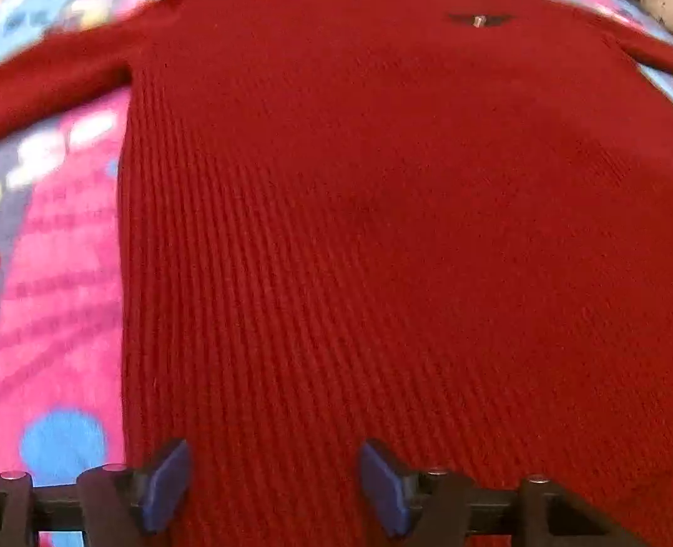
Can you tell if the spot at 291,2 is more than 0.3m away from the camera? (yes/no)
yes

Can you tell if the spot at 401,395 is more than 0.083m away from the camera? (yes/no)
yes

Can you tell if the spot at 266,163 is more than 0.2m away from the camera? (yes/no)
yes

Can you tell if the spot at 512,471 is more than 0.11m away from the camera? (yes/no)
yes

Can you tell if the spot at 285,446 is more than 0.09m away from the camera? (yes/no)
yes

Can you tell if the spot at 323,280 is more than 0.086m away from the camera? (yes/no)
yes

